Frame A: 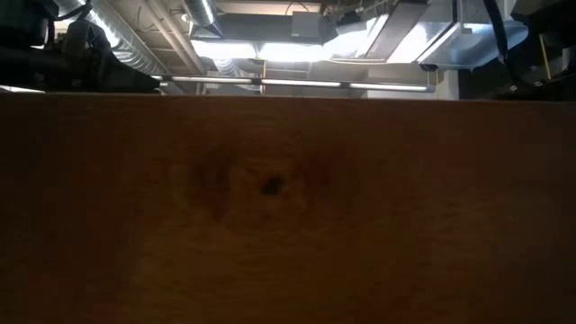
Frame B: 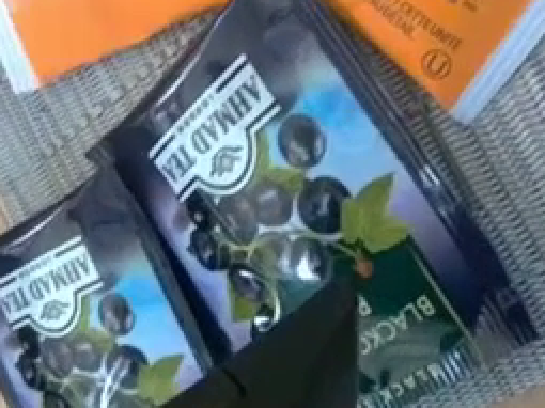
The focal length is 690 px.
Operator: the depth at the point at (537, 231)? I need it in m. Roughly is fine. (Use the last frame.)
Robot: about 0.10 m
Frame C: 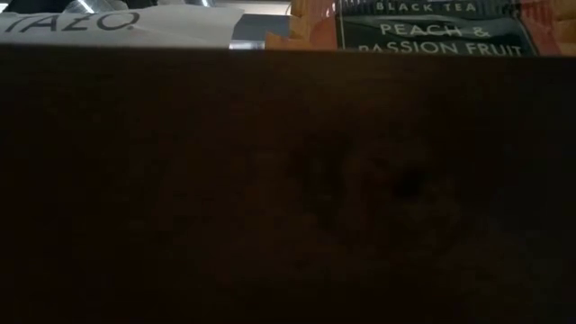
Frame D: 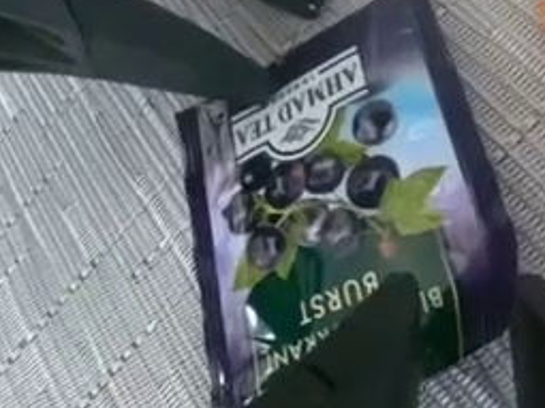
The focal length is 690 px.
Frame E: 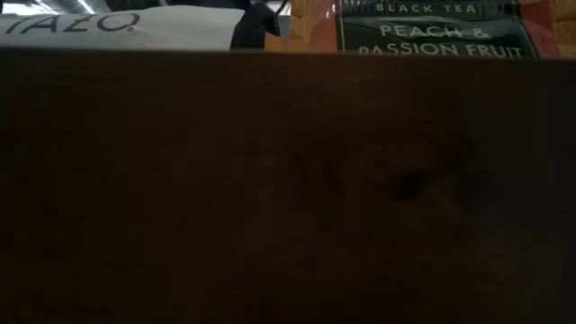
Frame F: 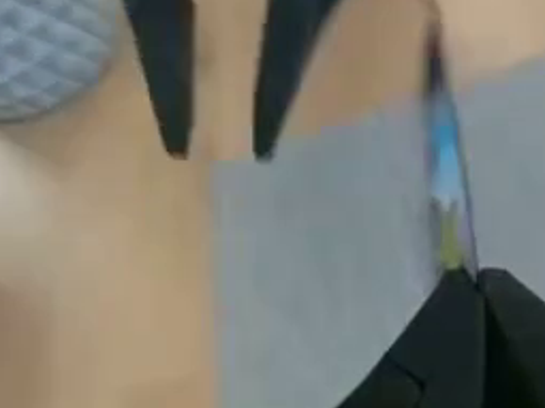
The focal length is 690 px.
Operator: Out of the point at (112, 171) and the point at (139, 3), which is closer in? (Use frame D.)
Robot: the point at (139, 3)
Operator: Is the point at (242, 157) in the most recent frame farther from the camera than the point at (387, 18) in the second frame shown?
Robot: yes
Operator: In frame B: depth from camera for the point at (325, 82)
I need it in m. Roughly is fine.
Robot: about 0.11 m
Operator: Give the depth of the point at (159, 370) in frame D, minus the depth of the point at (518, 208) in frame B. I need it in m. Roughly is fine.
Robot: 0.05 m
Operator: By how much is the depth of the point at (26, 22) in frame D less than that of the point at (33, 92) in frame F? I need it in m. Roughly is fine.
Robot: 0.34 m
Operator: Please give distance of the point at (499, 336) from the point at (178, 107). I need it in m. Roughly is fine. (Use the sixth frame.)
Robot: about 0.12 m
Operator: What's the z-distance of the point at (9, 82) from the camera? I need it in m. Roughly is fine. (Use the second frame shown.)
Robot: about 0.16 m
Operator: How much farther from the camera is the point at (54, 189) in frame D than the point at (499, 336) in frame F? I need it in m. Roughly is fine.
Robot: 0.11 m
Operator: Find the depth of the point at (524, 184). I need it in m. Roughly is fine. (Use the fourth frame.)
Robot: about 0.12 m
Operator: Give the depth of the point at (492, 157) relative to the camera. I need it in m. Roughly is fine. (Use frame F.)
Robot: about 0.33 m
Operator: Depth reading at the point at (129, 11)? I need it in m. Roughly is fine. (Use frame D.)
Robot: about 0.14 m
